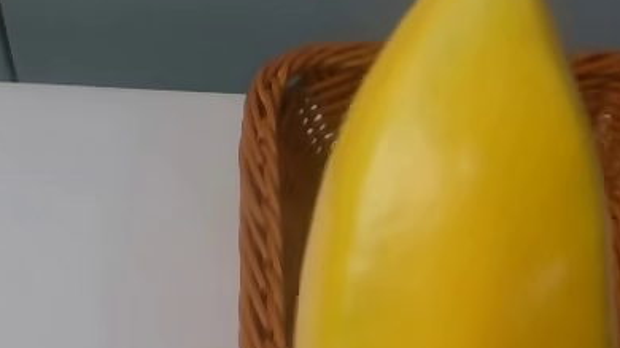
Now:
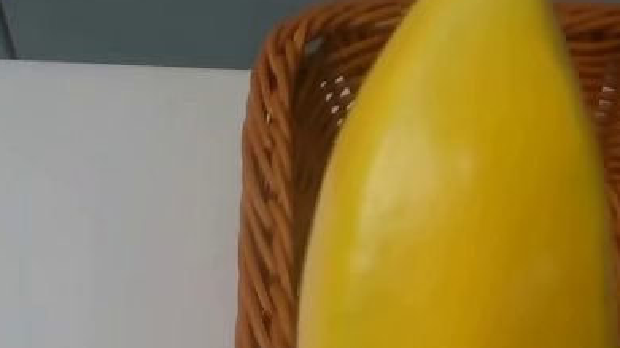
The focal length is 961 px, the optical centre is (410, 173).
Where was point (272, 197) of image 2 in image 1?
[265, 202]
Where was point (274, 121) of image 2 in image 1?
[264, 141]
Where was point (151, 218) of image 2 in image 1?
[155, 221]
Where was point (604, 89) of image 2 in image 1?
hidden
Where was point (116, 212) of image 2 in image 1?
[126, 215]
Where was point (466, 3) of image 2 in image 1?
moved
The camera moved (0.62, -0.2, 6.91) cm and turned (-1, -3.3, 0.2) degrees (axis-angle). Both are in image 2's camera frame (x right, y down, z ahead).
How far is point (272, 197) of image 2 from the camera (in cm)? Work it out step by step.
Same point in image 1: (265, 202)
Lens distortion: small
Corrected for the turn = (265, 202) rotated by (1, 3.3, -0.2) degrees = (321, 185)
Parallax in x = 321 − 272 = 49 px
Pixels from centre = 321 − 410 = -89 px
Depth = (focal length × move right − pixels from centre × move ahead) / parallax = (961 × 0.62 − (-89) × 6.91) / 49 = (595.82 − (-614.99)) / 49 = 1210.81 / 49 = 24.7 cm
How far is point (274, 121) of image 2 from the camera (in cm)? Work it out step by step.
Same point in image 1: (264, 141)
Lens distortion: small
Corrected for the turn = (264, 141) rotated by (1, 3.3, -0.2) degrees = (320, 125)
Parallax in x = 320 − 274 = 46 px
Pixels from centre = 320 − 410 = -90 px
Depth = (focal length × move right − pixels from centre × move ahead) / parallax = (961 × 0.62 − (-90) × 6.91) / 46 = (595.82 − (-621.9)) / 46 = 1217.72 / 46 = 26.5 cm
